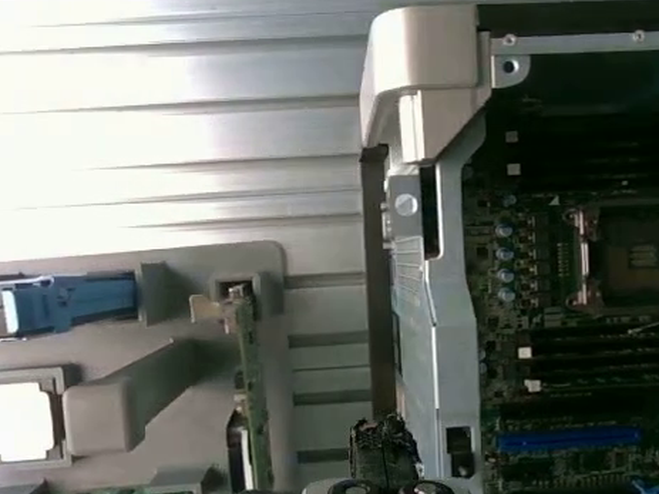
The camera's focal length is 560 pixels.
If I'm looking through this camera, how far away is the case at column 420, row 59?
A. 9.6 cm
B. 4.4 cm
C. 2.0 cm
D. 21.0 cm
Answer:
D
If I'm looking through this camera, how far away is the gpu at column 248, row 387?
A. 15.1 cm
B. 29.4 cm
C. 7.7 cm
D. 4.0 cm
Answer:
B
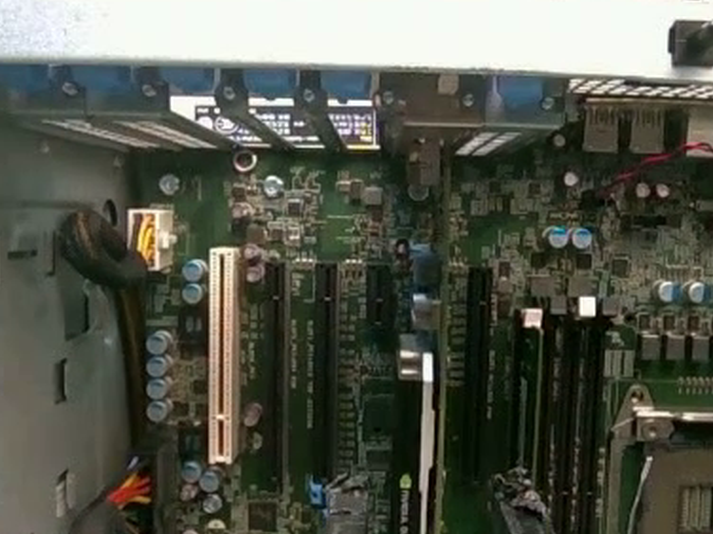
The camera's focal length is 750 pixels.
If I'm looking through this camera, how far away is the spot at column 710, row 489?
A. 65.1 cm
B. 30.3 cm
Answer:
B
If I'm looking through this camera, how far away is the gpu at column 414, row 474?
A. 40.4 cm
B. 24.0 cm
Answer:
B
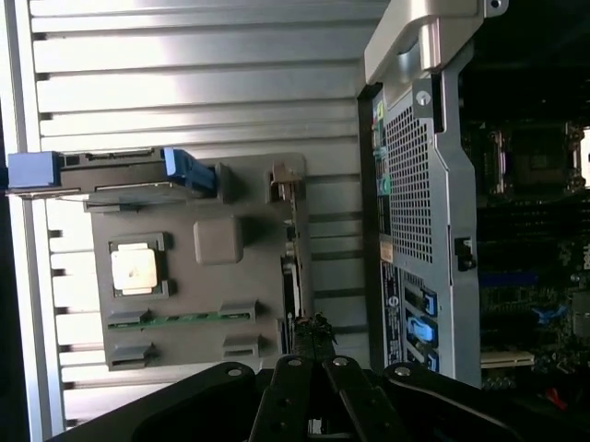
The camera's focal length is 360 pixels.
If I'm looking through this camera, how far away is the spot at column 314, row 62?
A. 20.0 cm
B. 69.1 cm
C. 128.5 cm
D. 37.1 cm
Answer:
D
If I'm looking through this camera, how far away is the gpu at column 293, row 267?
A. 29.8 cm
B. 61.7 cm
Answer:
A
